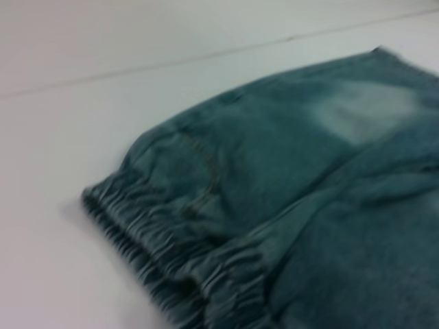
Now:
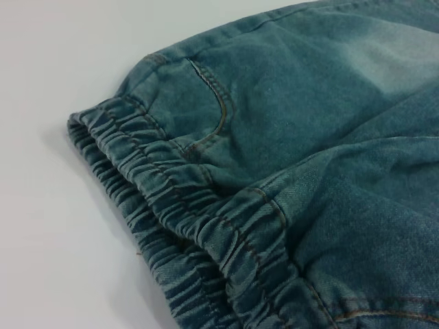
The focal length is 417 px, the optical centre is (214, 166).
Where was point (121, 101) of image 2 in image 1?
[125, 173]
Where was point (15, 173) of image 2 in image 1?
[40, 243]
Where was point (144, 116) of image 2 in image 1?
[145, 184]
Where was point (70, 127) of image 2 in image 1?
[84, 199]
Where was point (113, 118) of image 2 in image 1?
[120, 189]
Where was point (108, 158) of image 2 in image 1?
[117, 223]
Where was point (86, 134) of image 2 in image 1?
[98, 204]
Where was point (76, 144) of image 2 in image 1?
[90, 213]
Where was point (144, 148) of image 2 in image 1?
[148, 211]
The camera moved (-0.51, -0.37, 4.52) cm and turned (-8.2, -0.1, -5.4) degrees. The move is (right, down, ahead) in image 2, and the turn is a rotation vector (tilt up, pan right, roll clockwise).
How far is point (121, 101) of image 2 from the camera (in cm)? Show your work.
Match in image 1: (125, 173)
Lens distortion: small
With the camera's turn undone = (125, 173) rotated by (8.2, 0.1, 5.4) degrees = (127, 105)
Shift in x = 127 - 121 = 6 px, too small to triangulate
Depth by eye ≈ 27.0 cm
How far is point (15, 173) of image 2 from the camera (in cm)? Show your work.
Match in image 1: (40, 243)
Lens distortion: small
With the camera's turn undone = (40, 243) rotated by (8.2, 0.1, 5.4) degrees = (40, 166)
Shift in x = 40 - 15 = 25 px
Pixels from centre = 40 - 214 = -174 px
Depth = (focal length · move right - pixels from centre · move ahead) / shift = (417 · (-0.51) - (-174) · 4.52) / 25 = (-212.67 - (-786.48)) / 25 = 573.81 / 25 = 23.0 cm
